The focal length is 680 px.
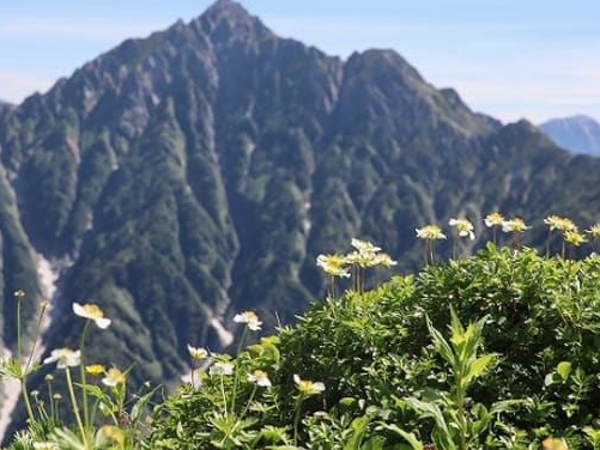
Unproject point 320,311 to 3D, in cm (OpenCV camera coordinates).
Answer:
(23, 97, 762)

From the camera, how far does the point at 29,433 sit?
6226 millimetres

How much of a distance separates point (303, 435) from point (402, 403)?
1.13m

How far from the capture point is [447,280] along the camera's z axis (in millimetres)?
7668

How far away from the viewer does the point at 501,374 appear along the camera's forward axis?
6.57 meters

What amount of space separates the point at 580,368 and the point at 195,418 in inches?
146

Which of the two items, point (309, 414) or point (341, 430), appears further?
point (309, 414)

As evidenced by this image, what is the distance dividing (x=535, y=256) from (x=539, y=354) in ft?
5.39

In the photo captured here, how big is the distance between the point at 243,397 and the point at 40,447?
2592mm

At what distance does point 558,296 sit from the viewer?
7050 mm

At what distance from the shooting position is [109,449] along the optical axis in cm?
492

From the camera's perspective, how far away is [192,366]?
7493 mm

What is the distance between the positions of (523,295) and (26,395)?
4958 mm

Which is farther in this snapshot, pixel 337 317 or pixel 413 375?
pixel 337 317

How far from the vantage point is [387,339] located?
7237 millimetres

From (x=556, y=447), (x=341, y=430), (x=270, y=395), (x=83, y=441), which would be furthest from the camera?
(x=270, y=395)

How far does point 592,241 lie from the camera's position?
8861mm

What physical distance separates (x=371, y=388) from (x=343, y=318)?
125cm

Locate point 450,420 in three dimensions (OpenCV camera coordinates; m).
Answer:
(1.13, 1.46, 5.11)

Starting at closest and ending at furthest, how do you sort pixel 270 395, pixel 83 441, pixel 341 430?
pixel 83 441 < pixel 341 430 < pixel 270 395

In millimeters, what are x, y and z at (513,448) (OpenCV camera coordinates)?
(1481, 1552, 4741)

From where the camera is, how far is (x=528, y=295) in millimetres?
7306

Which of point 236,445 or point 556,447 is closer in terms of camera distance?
point 556,447
